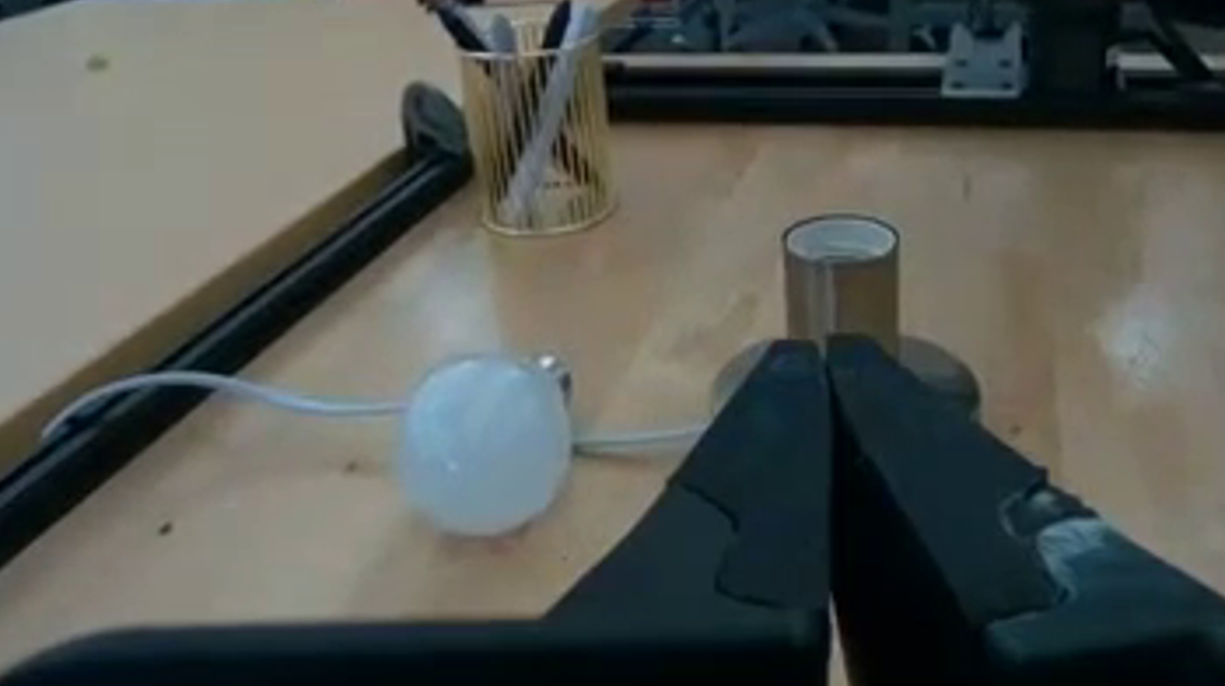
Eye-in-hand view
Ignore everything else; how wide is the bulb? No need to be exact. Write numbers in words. six centimetres
